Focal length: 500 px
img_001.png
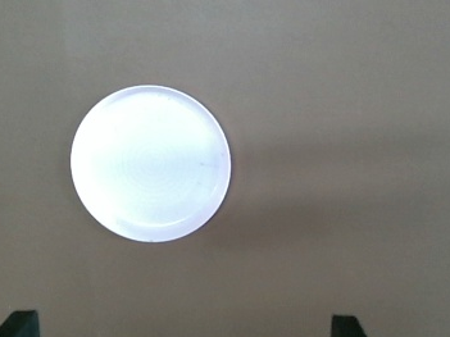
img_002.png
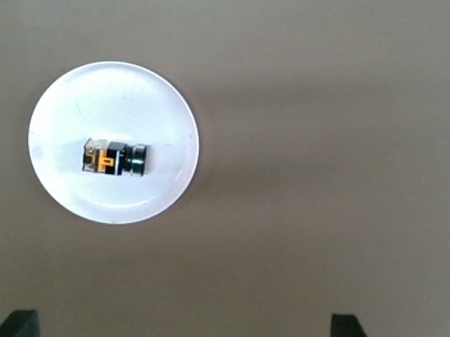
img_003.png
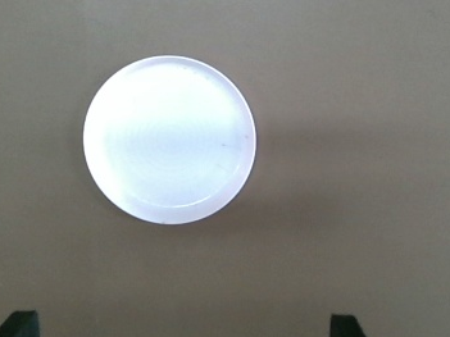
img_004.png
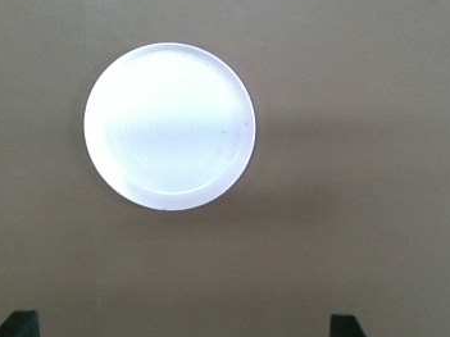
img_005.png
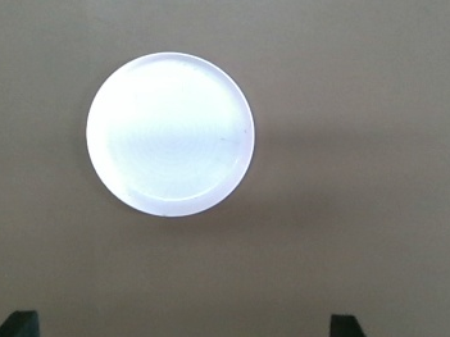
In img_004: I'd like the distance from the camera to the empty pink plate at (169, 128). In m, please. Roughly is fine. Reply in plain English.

Maybe 0.55 meters.

